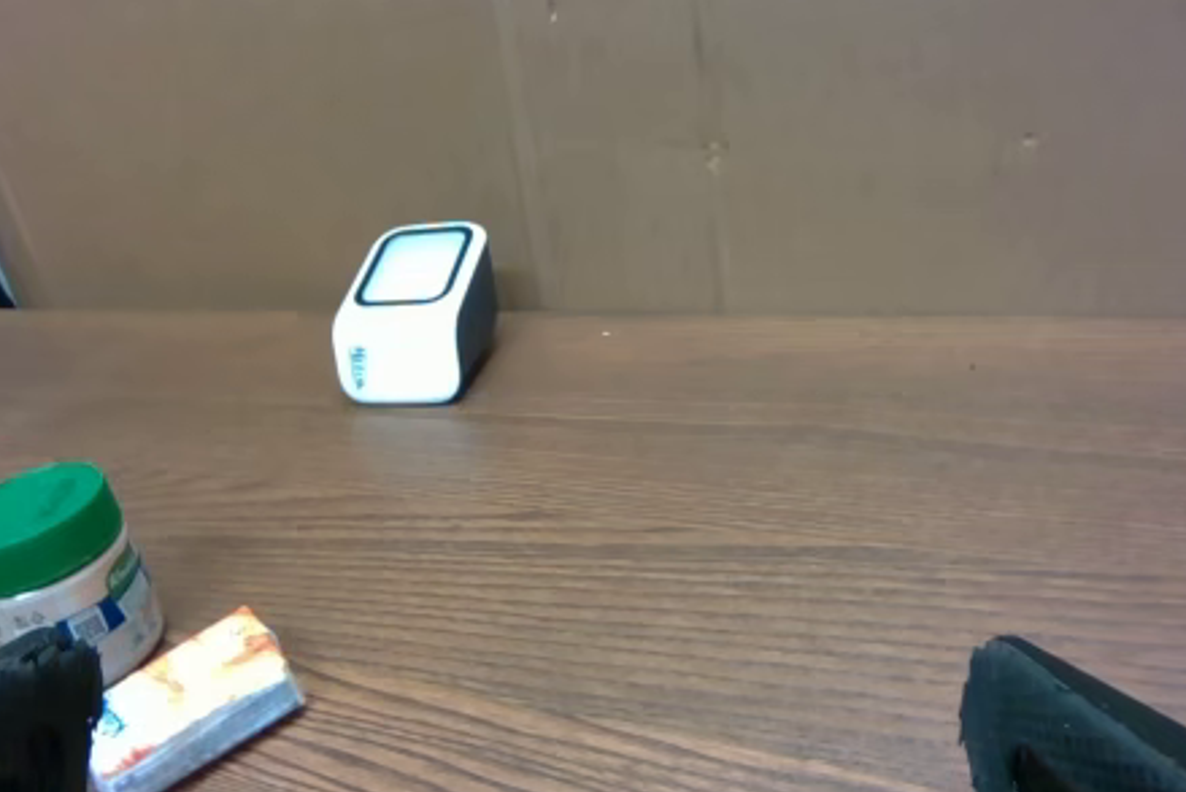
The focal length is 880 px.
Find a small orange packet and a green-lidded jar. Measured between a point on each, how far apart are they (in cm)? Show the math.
Small orange packet: at (193, 701), depth ≈ 32.8 cm
Green-lidded jar: at (47, 566), depth ≈ 34.3 cm
Difference across the image ≈ 7.9 cm
Depth difference = 34.3 − 32.8 = 1.5 cm
Total distance = √(difference across the image² + depth difference²) = √(7.9² + 1.5²) = 8.0 cm
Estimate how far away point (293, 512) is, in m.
0.493
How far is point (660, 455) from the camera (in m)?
0.488
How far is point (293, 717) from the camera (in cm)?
35.1
